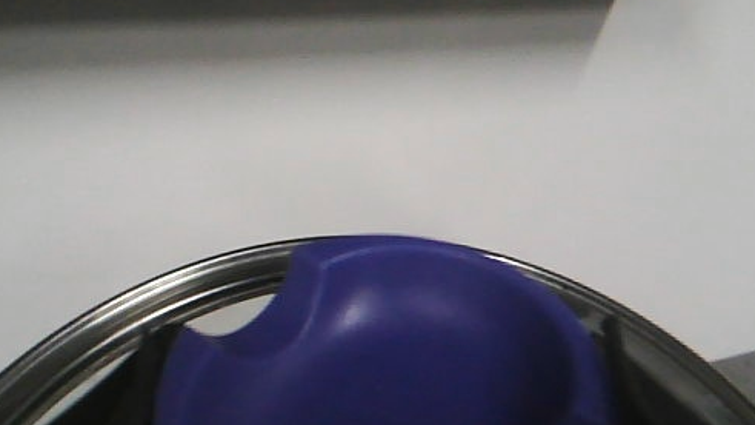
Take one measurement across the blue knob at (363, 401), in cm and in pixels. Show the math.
Physical span ≈ 5.6 cm
Endpoints: (157, 401), (609, 401)
Span in the image = 609 - 157 = 452 px
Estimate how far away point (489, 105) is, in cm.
43.1
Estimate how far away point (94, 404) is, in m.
0.085
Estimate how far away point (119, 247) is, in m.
0.382
